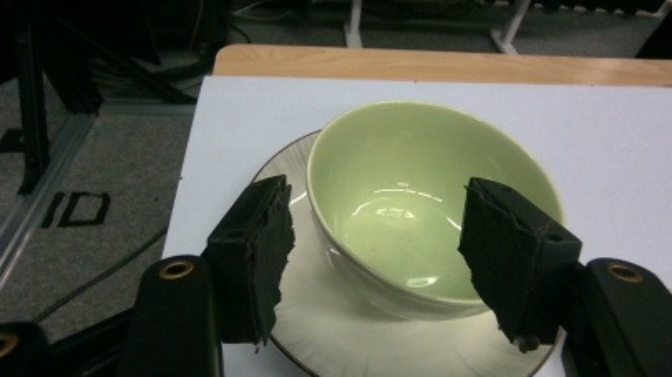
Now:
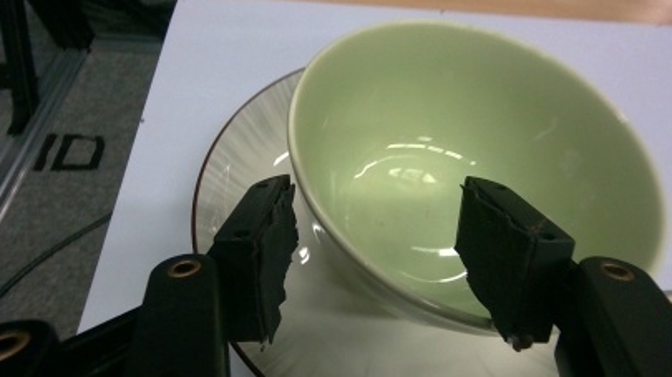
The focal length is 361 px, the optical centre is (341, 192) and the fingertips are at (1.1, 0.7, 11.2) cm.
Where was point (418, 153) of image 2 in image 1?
[399, 195]
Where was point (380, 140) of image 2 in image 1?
[370, 186]
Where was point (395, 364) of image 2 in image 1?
[389, 355]
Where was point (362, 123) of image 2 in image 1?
[358, 173]
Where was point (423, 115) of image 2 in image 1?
[403, 166]
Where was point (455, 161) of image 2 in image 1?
[426, 200]
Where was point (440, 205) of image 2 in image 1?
[419, 234]
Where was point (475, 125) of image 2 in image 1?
[440, 172]
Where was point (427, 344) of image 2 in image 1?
[414, 339]
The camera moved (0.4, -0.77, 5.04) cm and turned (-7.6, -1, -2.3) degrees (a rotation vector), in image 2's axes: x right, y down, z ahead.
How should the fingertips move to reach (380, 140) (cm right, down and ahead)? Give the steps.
Match in image 1: (370, 186)
Lens distortion: small
With the camera's turn undone = (370, 186) rotated by (7.6, 1, 2.3) degrees = (378, 139)
Disparity in x = 378 − 380 = -2 px, too small to triangulate
Depth by eye ≈ 17.4 cm
Right of the camera = (x − centre x) × depth / focal length = (380 − 341) × 17.4 / 361 = 1.9 cm
Down from the camera = (y − centre y) × depth / focal length = (140 − 192) × 17.4 / 361 = -2.5 cm
From the fingertips = (right, down, depth) − fingertips = (1.9, -2.5, 17.4) − (1.1, 0.7, 11.2) = (0.8, -3.2, 6.2) cm
Between the fingers? no
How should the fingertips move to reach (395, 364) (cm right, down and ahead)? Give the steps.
Match in image 1: (389, 355)
Lens distortion: small
With the camera's turn undone = (389, 355) rotated by (7.6, 1, 2.3) degrees = (388, 302)
Disparity in y = 302 − 364 = -62 px
Pixels from centre = 302 − 192 = 110 px
Depth = (focal length × move down − pixels from centre × move ahead) / disparity = (361 × (-0.77) − 110 × 5.04) / (-62) = (-277.97 − 554.4) / (-62) = -832.37 / (-62) = 13.4 cm
Right of the camera = (x − centre x) × depth / focal length = (395 − 341) × 13.4 / 361 = 2.0 cm
Down from the camera = (y − centre y) × depth / focal length = (364 − 192) × 13.4 / 361 = 6.4 cm
From the fingertips = (right, down, depth) − fingertips = (2.0, 6.4, 13.4) − (1.1, 0.7, 11.2) = (0.9, 5.7, 2.2) cm
Between the fingers? no
